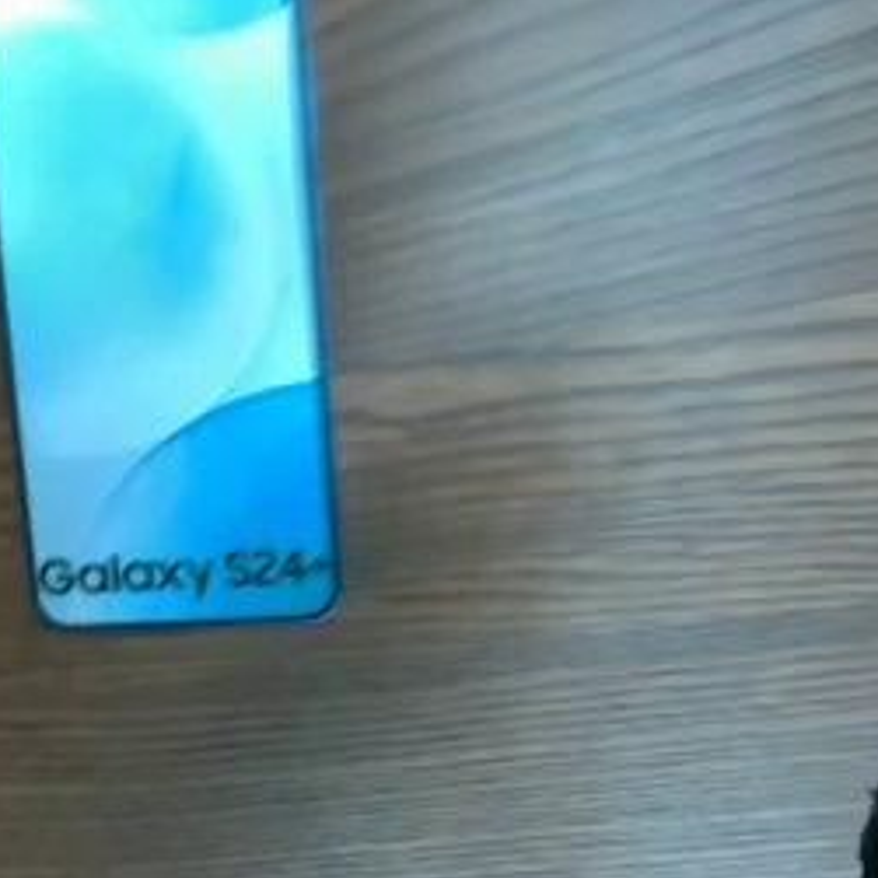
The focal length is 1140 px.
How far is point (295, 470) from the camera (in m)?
0.26
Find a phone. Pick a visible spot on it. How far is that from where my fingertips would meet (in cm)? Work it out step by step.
Where the fingertips would meet: at (337, 804), depth ≈ 9.5 cm
Phone: at (155, 278), depth ≈ 25.9 cm
Ahead = object depth − fingertip depth = 25.9 − 9.5 = 16.4 cm
Right of the fingertips ≈ -4.3 cm
Down from the fingertips ≈ -6.2 cm
Total distance = √(ahead² + right² + down²) = √(16.4² + (-4.3)² + (-6.2)²) = 18.1 cm
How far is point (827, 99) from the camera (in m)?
0.25
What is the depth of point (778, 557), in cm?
27.0
